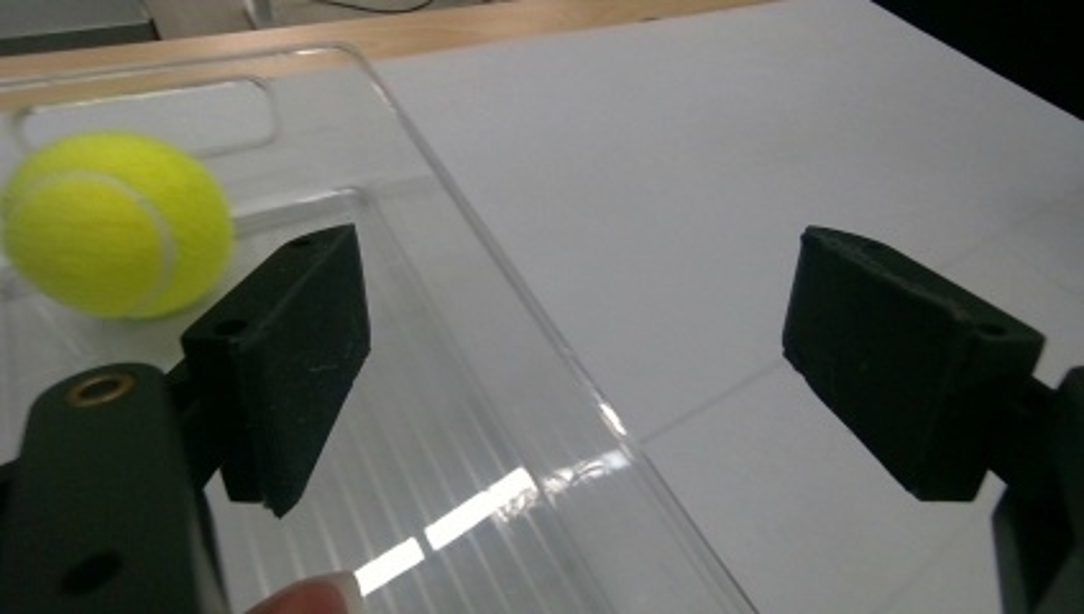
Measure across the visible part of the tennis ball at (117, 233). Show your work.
Physical span ≈ 6.1 cm
Edge pixels: (117, 131), (117, 318)
Span in the image = 318 - 131 = 187 px
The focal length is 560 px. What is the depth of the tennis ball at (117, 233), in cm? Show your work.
Depth = focal length * physical span / span in the image = 560 * 6.1 / 187 = 18.3 cm
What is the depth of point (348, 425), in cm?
19.9
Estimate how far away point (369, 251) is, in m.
0.26
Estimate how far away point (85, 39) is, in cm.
139.6
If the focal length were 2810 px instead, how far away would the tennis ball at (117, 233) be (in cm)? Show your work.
Depth = focal length * physical span / span in the image = 2810 * 6.1 / 187 = 91.7 cm
